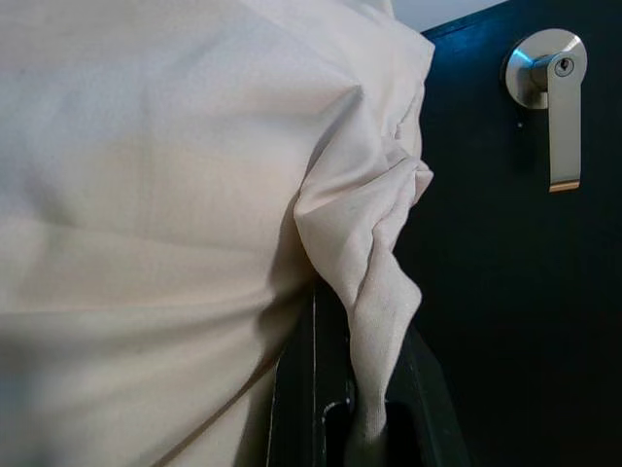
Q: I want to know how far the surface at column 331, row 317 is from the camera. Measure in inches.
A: around 3.1in
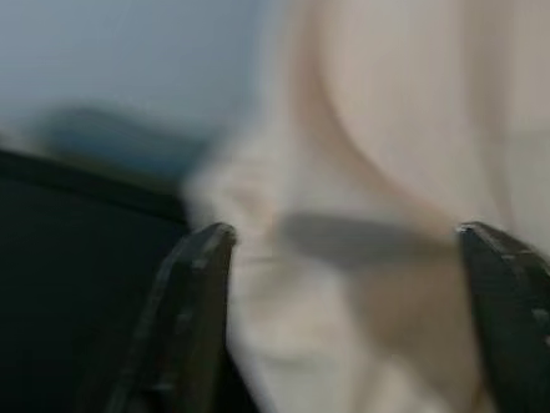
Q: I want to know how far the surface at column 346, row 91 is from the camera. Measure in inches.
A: around 4.9in
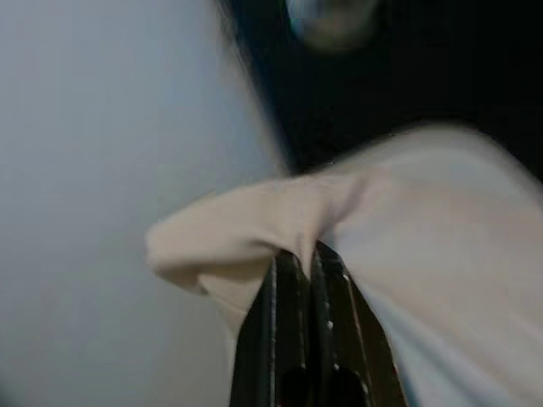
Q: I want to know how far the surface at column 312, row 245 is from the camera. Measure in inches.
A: around 3.9in
